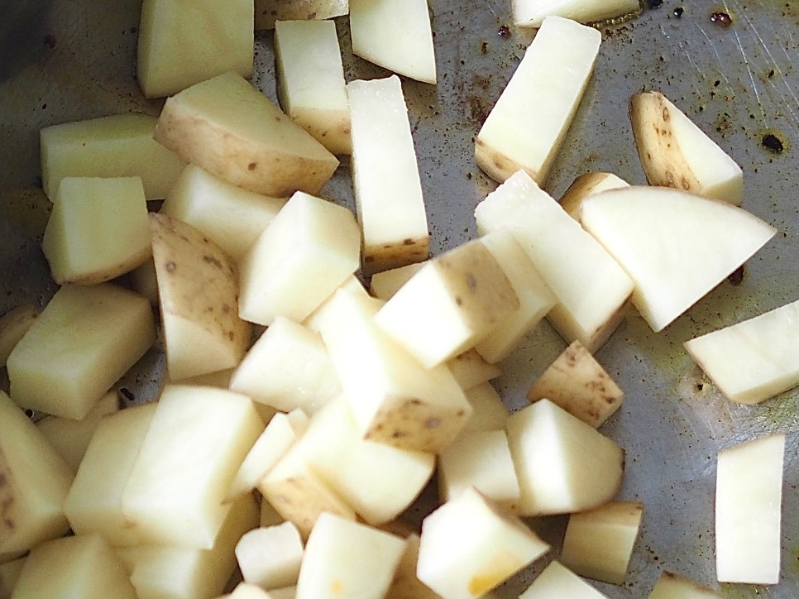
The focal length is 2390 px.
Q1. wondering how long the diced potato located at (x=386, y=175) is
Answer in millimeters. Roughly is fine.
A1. 32 mm

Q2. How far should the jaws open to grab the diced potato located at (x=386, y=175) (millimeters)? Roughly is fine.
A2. 11 mm

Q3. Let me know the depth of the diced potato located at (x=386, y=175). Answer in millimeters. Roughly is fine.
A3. 410 mm

